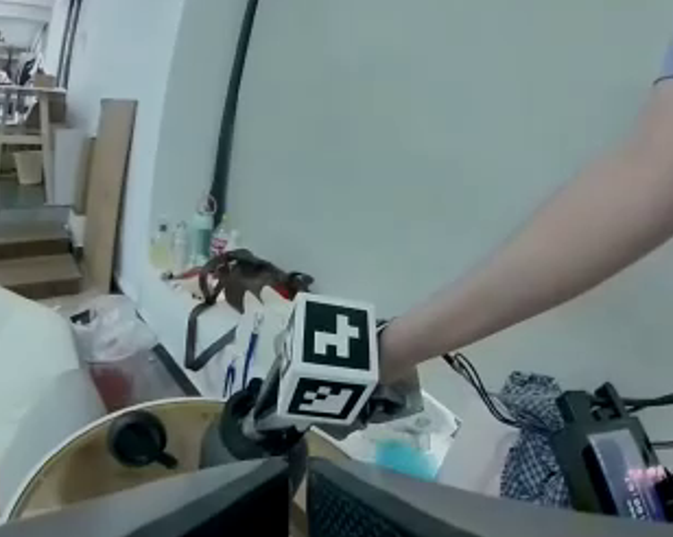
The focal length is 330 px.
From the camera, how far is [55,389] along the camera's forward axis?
490 mm

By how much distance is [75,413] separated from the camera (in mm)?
481

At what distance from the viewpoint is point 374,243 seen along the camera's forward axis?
82.5 centimetres

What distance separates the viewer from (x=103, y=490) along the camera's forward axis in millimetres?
368

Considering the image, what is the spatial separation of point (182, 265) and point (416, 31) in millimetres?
1043

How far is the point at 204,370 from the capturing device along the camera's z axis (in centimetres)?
100.7

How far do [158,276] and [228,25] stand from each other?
0.962 m

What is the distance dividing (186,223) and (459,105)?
99.0 cm

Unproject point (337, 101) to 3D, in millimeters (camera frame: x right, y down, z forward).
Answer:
(10, -452, 850)

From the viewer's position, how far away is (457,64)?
645 millimetres

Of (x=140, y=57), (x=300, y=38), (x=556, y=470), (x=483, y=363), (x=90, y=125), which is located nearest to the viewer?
(x=556, y=470)

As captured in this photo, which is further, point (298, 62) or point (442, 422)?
point (298, 62)

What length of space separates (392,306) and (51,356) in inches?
31.11

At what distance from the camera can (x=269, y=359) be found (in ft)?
2.555

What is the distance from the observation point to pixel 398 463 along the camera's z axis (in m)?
0.633

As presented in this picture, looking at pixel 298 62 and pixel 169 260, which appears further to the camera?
pixel 169 260

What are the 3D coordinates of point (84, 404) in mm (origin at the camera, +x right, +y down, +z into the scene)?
(-494, 267, 506)

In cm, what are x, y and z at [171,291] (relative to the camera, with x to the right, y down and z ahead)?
(-57.1, 7.5, 105.6)

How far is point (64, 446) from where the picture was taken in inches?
14.68

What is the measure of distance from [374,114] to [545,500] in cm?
86.3

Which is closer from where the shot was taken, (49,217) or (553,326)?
(553,326)

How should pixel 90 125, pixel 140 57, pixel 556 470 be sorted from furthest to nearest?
pixel 90 125, pixel 140 57, pixel 556 470

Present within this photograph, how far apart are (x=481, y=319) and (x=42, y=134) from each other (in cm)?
238.1
